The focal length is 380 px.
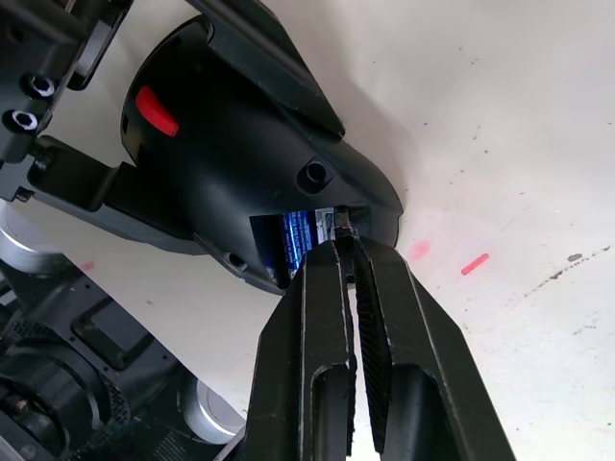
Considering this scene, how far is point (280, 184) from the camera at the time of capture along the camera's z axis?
10.9cm

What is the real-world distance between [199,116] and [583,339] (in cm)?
15.1

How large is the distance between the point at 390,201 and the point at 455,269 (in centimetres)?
3.9

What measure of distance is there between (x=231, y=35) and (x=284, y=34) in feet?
0.058

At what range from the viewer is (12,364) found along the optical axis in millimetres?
303

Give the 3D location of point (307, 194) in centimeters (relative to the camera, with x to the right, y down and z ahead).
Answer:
(0.0, -0.9, 10.8)

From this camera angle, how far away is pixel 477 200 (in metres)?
0.126

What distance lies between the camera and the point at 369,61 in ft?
0.391

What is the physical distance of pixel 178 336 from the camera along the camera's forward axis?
0.595 feet

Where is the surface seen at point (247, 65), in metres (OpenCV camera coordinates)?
(-0.016, -0.043, 0.100)

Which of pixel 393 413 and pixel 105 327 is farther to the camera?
pixel 105 327

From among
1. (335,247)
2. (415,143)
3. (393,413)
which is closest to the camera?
(393,413)

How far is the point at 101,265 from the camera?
0.177 metres

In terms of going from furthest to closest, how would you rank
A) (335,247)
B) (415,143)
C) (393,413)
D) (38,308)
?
(38,308), (415,143), (335,247), (393,413)

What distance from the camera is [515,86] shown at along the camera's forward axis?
112 millimetres

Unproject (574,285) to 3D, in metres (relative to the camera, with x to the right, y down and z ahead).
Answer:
(0.091, 0.021, 0.128)

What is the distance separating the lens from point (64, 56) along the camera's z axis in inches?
3.36

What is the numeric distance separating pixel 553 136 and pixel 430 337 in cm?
8.7

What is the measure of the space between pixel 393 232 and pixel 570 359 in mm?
83

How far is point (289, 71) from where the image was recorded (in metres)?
0.101

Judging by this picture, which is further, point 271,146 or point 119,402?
point 119,402

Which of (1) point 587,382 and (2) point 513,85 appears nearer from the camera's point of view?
(2) point 513,85

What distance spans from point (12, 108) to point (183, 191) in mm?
48
